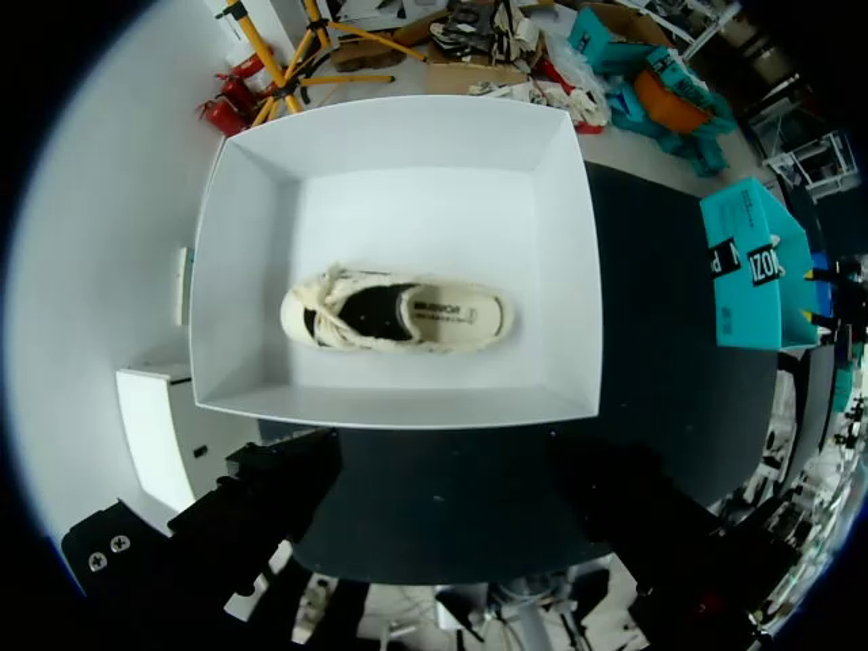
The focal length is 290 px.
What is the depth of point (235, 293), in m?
0.276
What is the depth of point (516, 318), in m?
0.345
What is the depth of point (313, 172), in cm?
33.0
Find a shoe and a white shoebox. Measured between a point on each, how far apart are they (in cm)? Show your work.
Shoe: pixel (345, 308), depth ≈ 28.0 cm
White shoebox: pixel (465, 189), depth ≈ 34.3 cm
Gap in the image plane ≈ 20.9 cm
Depth gap = 34.3 − 28.0 = 6.3 cm
Distance = √(gap in the image plane² + depth gap²) = √(20.9² + 6.3²) = 21.8 cm
